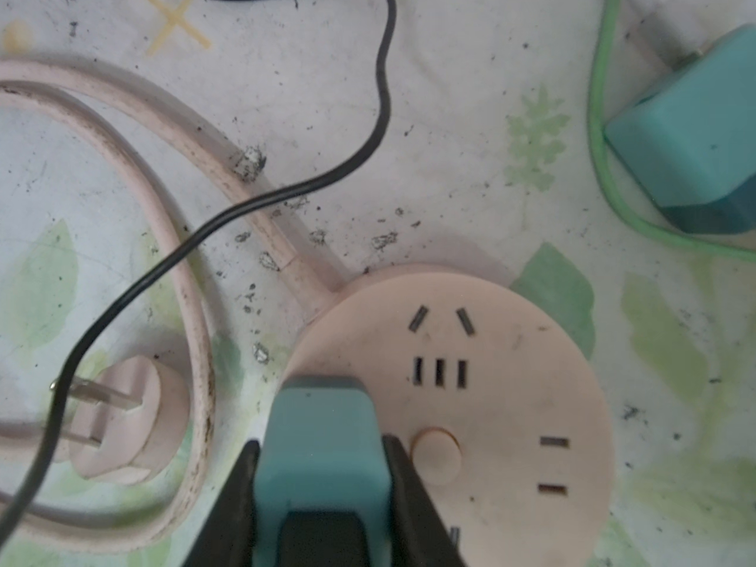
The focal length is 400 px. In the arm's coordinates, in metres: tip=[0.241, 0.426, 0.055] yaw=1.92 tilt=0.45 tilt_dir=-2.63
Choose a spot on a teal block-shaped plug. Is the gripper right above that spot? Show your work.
Teal block-shaped plug: at (735, 132)
Going straight down, the gripper lands at: (317, 461)
Offset right in the image ≈ 0.117 m
Offset up in the image ≈ 0.076 m
Image right, in the arm's axes = (cos(yaw), sin(yaw)) = (cos(1.92), sin(1.92)) = (-0.342, 0.940)
Image up, in the arm's axes = (-sin(yaw), cos(yaw)) = (-0.940, -0.342)
Move = offset right × image right + offset up × image up = 0.117 × (-0.342, 0.940) + 0.076 × (-0.940, -0.342) = (-0.111, 0.084) m
New position = tip + move = (0.241, 0.426) + (-0.111, 0.084) = (0.130, 0.510) m
Length of the move = √((-0.111)² + 0.084²) = 0.139 m
Lined up (within 0.02 m)? 0.139 ≥ 0.02, so no
